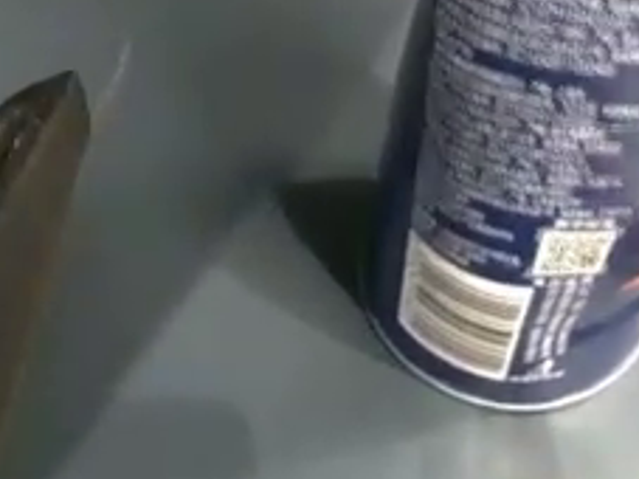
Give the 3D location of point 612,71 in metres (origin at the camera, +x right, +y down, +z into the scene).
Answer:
(0.038, -0.022, 0.117)

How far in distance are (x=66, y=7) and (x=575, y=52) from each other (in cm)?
18.7

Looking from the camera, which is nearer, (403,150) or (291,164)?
(403,150)

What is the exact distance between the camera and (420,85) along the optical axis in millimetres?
139

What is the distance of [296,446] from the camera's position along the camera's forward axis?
19.0 cm

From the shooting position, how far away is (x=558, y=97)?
0.122 m

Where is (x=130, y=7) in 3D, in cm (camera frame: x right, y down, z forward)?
(-5.3, -6.7, 26.5)

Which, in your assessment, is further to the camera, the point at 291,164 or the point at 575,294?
the point at 291,164

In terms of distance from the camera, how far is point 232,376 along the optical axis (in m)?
0.199

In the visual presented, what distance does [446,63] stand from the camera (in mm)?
127

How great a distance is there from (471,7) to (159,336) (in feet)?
0.374

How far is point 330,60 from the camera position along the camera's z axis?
25.2 cm

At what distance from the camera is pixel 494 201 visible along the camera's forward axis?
14.2 cm

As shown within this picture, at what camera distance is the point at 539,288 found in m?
0.157

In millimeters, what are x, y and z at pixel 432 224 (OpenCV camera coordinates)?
(19, -3, 156)

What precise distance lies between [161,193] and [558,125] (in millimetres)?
123

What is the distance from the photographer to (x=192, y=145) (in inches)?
9.24

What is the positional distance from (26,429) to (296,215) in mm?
75

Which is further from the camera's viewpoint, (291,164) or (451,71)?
(291,164)

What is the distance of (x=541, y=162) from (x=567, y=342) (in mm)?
52

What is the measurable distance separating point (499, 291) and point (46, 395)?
0.315 ft
